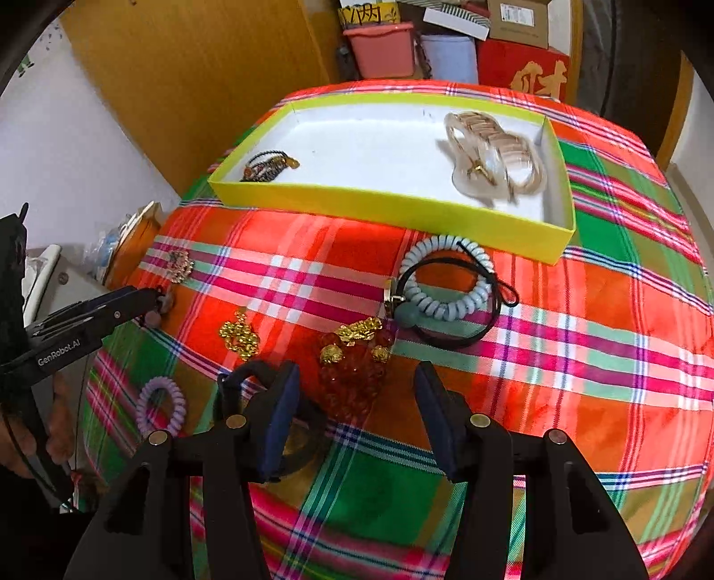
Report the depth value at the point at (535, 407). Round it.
about 11 centimeters

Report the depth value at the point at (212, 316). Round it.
about 18 centimeters

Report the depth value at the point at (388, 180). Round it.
about 20 centimeters

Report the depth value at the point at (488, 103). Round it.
about 18 centimeters

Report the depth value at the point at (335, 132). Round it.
about 25 centimeters

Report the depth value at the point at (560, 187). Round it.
about 13 centimeters

